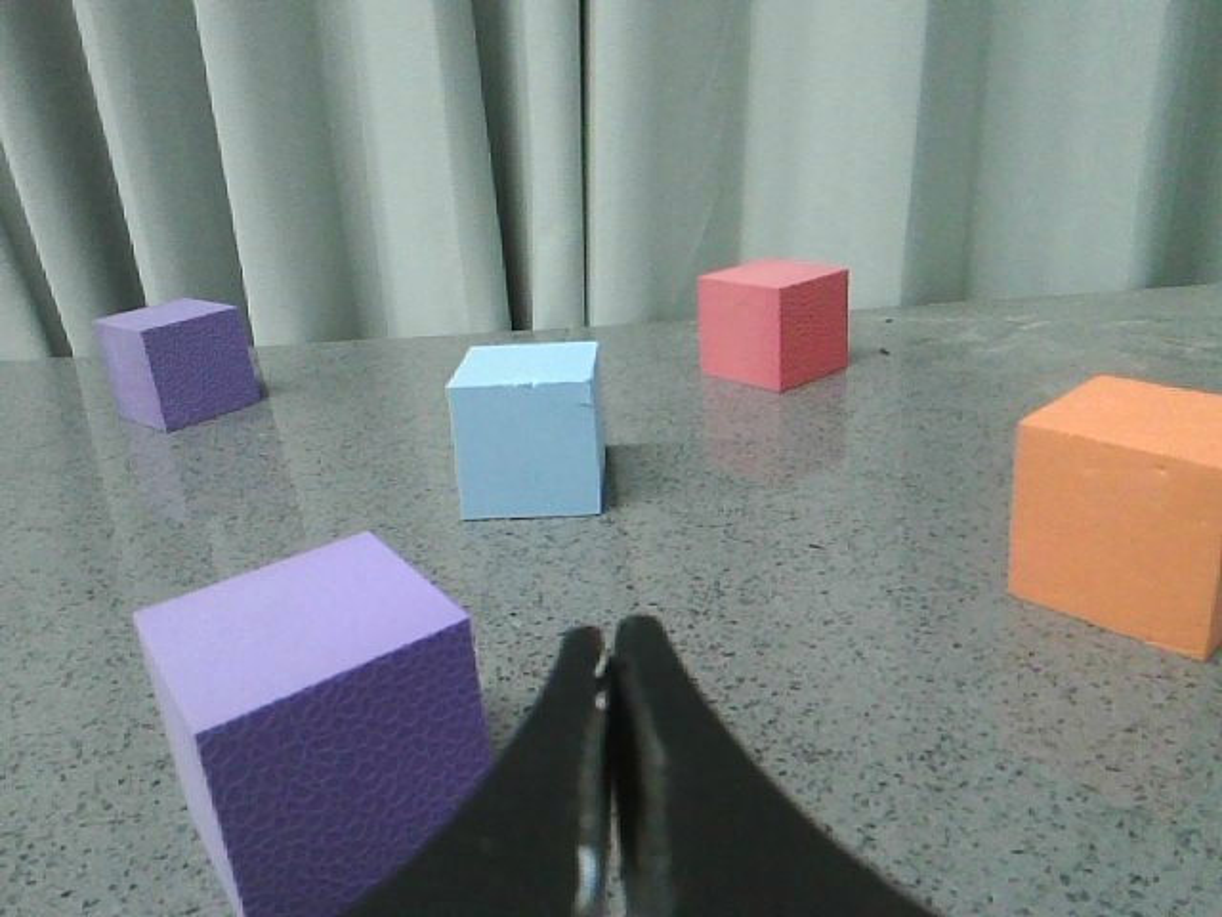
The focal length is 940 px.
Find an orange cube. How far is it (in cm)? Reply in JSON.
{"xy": [1123, 512], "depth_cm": 28.0}
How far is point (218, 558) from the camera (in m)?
0.388
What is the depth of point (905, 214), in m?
0.664
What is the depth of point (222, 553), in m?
0.391
